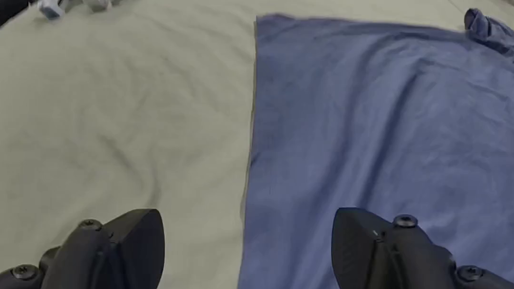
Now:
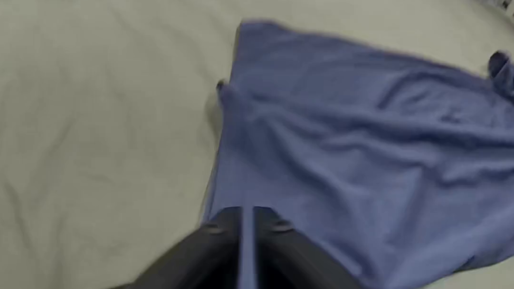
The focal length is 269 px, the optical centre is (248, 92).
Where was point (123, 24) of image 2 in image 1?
[167, 30]
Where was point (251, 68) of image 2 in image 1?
[267, 46]
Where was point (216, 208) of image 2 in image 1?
[260, 121]
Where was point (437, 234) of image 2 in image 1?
[425, 130]
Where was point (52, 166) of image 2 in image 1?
[137, 117]
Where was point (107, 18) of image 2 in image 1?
[152, 28]
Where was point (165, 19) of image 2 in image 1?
[198, 23]
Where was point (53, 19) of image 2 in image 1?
[105, 34]
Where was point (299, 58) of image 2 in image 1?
[303, 35]
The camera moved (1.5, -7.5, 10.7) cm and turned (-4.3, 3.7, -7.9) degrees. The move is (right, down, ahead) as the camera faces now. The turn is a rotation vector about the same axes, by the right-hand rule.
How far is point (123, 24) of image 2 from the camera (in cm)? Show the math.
Match in image 1: (167, 30)
Lens distortion: too large to triangulate
Depth by eye ≈ 34.5 cm
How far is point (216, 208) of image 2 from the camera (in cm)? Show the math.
Match in image 1: (260, 121)
Lens distortion: too large to triangulate
Depth by eye ≈ 18.4 cm
